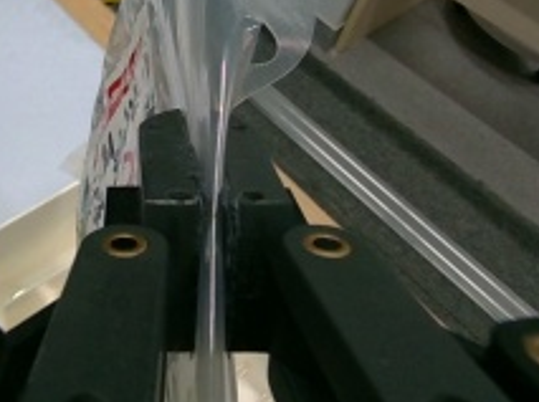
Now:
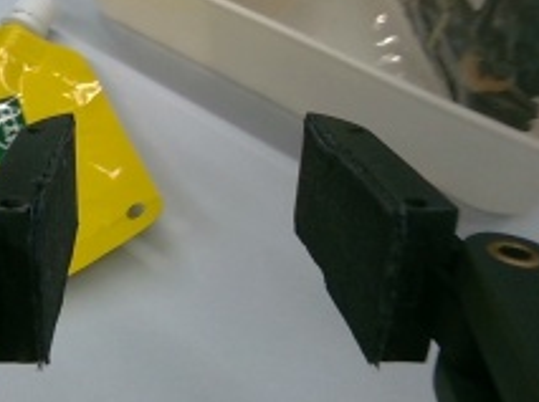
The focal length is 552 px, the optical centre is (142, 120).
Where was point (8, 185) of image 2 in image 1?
on the gripper
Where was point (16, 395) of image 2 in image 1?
out of view
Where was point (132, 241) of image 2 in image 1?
out of view
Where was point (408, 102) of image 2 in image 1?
out of view
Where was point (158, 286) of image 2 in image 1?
out of view
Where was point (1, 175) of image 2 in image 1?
on the gripper
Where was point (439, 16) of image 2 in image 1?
out of view
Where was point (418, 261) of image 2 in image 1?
on the gripper
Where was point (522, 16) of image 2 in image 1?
out of view
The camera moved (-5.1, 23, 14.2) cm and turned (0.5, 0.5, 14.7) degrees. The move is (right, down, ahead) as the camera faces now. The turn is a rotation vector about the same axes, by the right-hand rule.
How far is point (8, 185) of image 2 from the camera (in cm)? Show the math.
Same point in image 1: it moves with the camera, so can't triangulate
Depth by eye ≈ 7.8 cm
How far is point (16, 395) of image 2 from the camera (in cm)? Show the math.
Same point in image 1: out of view, so can't triangulate
Depth by eye ≈ 16.7 cm
